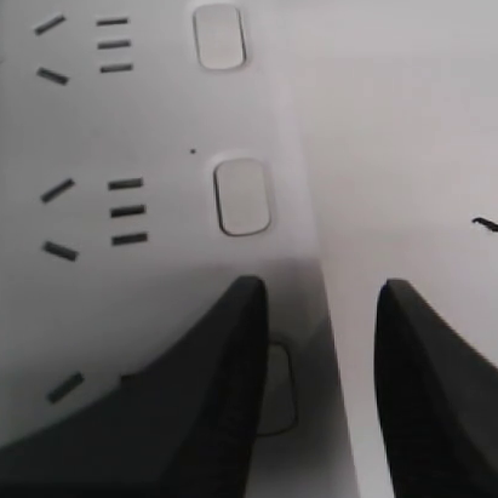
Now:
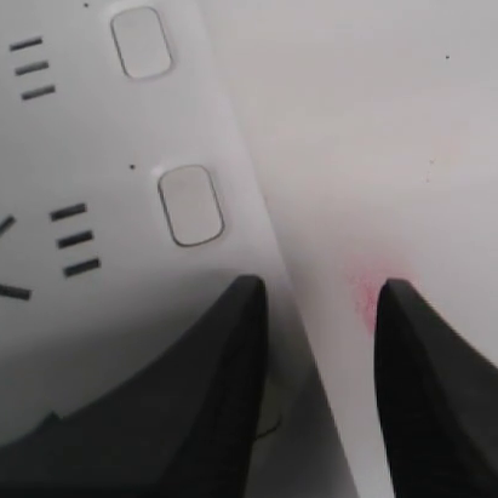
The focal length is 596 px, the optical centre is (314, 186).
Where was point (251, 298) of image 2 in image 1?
on the gripper
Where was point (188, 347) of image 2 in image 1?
on the gripper
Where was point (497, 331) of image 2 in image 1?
out of view
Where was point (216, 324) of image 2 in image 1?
on the gripper
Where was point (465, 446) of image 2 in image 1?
on the gripper
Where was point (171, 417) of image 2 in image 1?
on the gripper
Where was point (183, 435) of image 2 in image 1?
on the gripper
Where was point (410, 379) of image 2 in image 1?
on the gripper
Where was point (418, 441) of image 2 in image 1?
on the gripper
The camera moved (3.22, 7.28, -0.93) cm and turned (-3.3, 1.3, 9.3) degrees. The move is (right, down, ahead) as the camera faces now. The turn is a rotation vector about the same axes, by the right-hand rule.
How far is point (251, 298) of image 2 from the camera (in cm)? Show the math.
Same point in image 1: it moves with the camera, so can't triangulate
Depth ≈ 10.6 cm
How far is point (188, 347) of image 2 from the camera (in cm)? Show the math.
Same point in image 1: it moves with the camera, so can't triangulate
Depth ≈ 8.8 cm
